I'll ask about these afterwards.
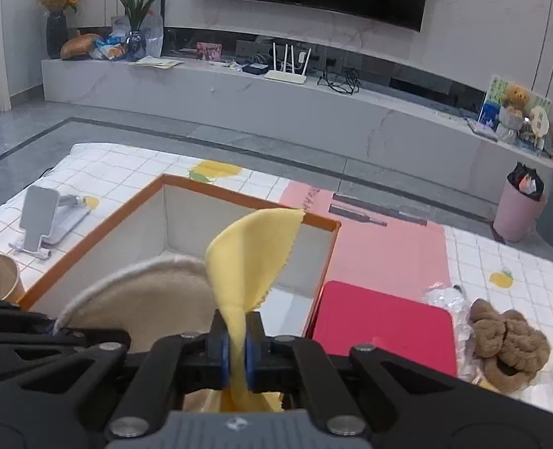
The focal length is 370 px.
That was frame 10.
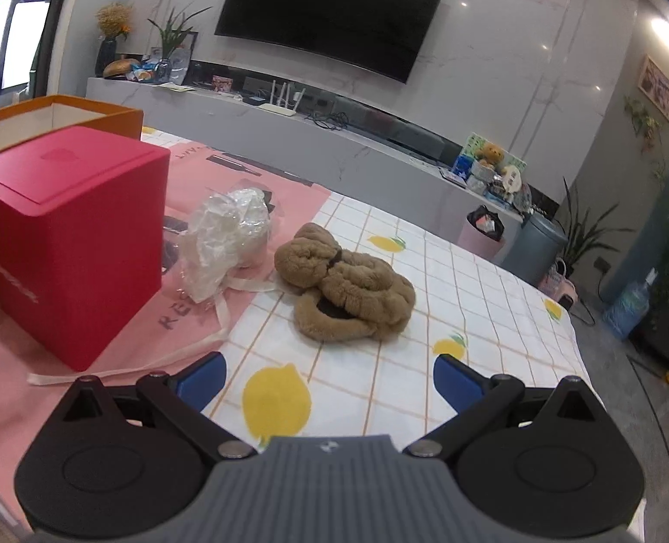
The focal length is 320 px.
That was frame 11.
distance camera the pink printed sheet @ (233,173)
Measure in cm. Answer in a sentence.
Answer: The distance from the camera to the pink printed sheet @ (233,173) is 46.4 centimeters.
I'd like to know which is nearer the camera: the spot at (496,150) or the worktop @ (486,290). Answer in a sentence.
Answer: Between the spot at (496,150) and the worktop @ (486,290), the one more in the foreground is the worktop @ (486,290).
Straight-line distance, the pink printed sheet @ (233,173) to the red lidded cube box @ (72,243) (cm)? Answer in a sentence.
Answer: The direct distance between the pink printed sheet @ (233,173) and the red lidded cube box @ (72,243) works out to 37.3 centimeters.
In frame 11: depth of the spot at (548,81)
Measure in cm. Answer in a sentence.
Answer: The distance between the lens and the spot at (548,81) is 128.3 centimeters.
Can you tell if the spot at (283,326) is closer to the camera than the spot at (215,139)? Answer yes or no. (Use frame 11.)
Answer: Yes
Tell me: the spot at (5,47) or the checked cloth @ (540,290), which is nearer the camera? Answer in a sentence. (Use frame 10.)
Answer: Of the spot at (5,47) and the checked cloth @ (540,290), the camera is closer to the checked cloth @ (540,290).
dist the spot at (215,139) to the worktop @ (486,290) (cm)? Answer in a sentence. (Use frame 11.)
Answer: The distance separating the spot at (215,139) and the worktop @ (486,290) is roughly 167.5 centimeters.
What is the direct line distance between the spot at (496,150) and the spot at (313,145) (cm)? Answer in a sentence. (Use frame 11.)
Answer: The spot at (313,145) lies at a distance from the spot at (496,150) of about 98.9 centimeters.
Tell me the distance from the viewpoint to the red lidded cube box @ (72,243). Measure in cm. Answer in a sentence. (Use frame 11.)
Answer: The image puts the red lidded cube box @ (72,243) at a depth of 11.7 centimeters.
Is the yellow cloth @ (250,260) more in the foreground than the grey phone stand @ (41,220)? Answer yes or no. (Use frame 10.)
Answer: Yes
